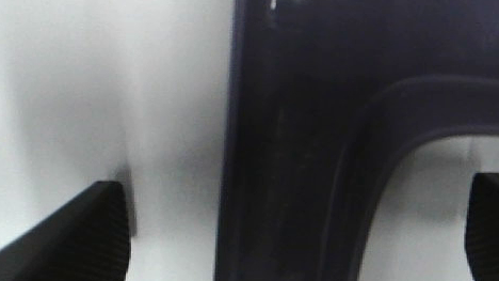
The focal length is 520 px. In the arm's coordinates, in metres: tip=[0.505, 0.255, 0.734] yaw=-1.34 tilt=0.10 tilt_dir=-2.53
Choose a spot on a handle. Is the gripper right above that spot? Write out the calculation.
Handle: pixel (287, 217)
Spot straight below the gripper: (293, 211)
Offset right in the picture ≈ -0.001 m
Offset up in the picture ≈ -0.002 m
Picture right, in the arm's axes = (cos(yaw), sin(yaw)) = (cos(-1.34), sin(-1.34)) = (0.229, -0.973)
Picture up, in the arm's axes = (-sin(yaw), cos(yaw)) = (0.973, 0.229)
Move = offset right × picture right + offset up × picture up = -0.001 × (0.229, -0.973) + (-0.002) × (0.973, 0.229) = (-0.002, 0.001) m
New position = tip + move = (0.505, 0.255) + (-0.002, 0.001) = (0.503, 0.256) m
Length of the move = √((-0.002)² + 0.001²) = 0.002 m
Lined up (within 0.02 m)? 0.002 < 0.02, so yes
